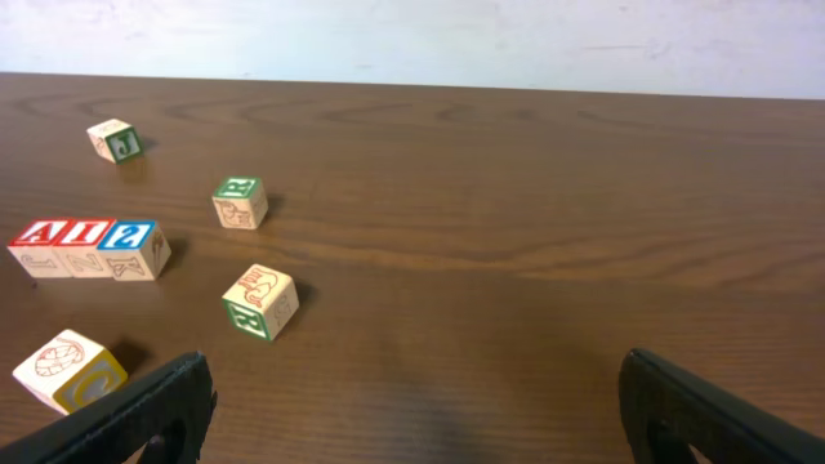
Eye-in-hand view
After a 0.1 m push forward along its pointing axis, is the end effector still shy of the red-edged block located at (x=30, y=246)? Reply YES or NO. YES
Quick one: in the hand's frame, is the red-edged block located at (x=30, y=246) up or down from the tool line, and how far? 5.3 cm down
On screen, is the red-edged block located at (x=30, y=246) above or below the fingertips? above
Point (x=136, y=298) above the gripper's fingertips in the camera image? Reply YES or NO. YES
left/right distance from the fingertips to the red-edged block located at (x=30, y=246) 25.2 cm to the left
